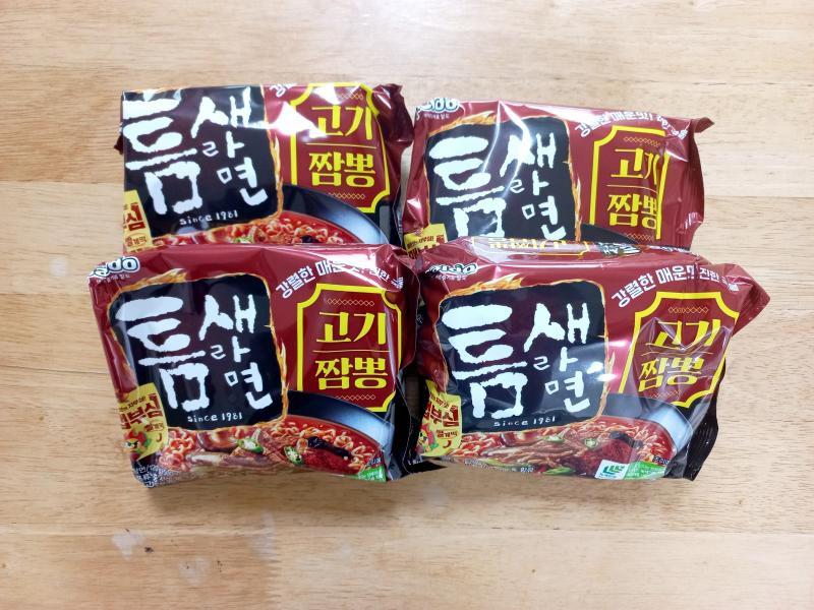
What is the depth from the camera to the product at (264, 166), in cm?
30.9
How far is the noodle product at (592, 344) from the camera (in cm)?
28.6
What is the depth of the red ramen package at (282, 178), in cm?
30.9
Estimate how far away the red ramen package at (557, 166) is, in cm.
31.2
